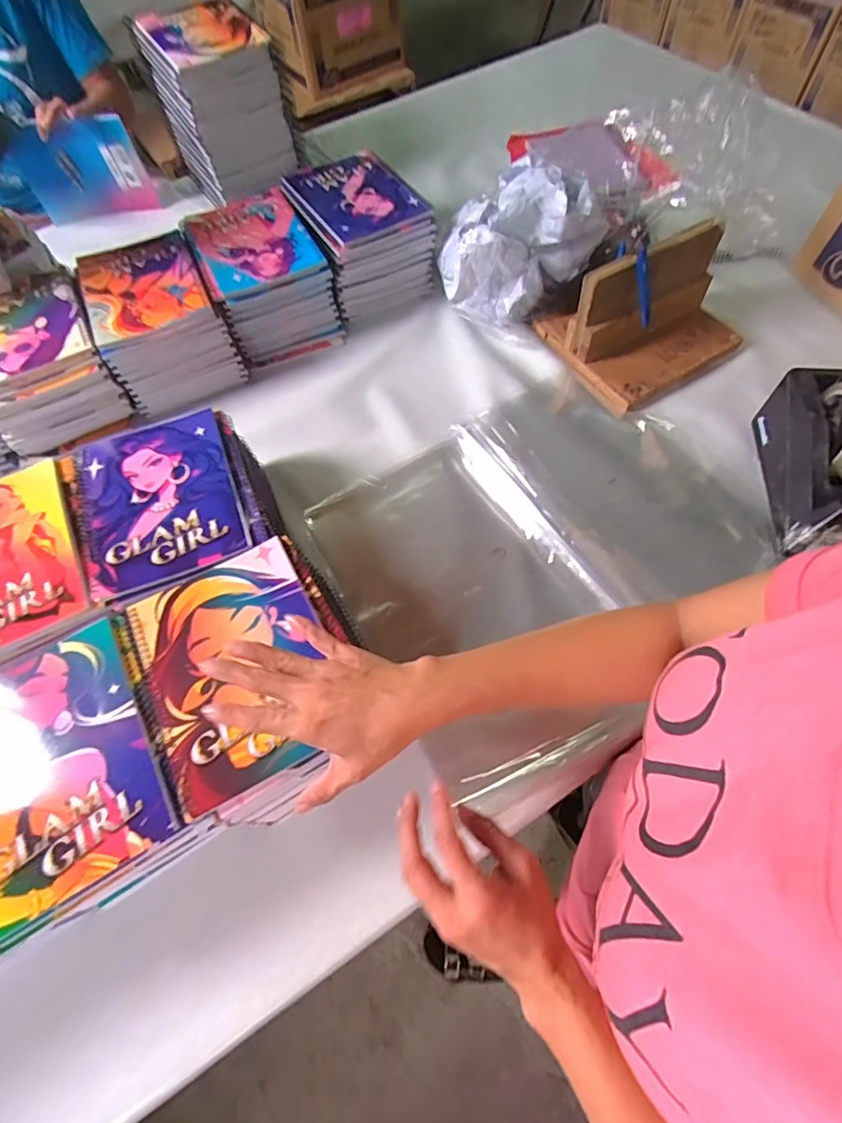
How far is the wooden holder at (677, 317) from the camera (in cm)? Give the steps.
Endpoints: (534, 330), (722, 228)
Actual size ≈ 28.3 cm
Size in pixels = √((722 − 534)² + (330 − 228)²) = 214 px
Focal length ≈ 510 px
Distance = focal length × actual size ÷ size in pixels = 510 × 28.3 ÷ 214 = 67.4 cm
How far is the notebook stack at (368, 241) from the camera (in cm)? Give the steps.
Endpoints: (338, 160), (407, 307)
Actual size ≈ 25.2 cm
Size in pixels = √((407 − 338)² + (307 − 160)²) = 162 px
Distance = focal length × actual size ÷ size in pixels = 510 × 25.2 ÷ 162 = 79.3 cm
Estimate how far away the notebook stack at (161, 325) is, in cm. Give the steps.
Endpoints: (117, 249), (191, 405)
Actual size ≈ 24.3 cm
Size in pixels = √((191 − 117)² + (405 − 249)²) = 173 px
Distance = focal length × actual size ÷ size in pixels = 510 × 24.3 ÷ 173 = 71.6 cm
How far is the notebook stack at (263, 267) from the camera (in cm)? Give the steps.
Endpoints: (238, 201), (303, 355)
Actual size ≈ 24.6 cm
Size in pixels = √((303 − 238)² + (355 − 201)²) = 167 px
Distance = focal length × actual size ÷ size in pixels = 510 × 24.6 ÷ 167 = 75.1 cm
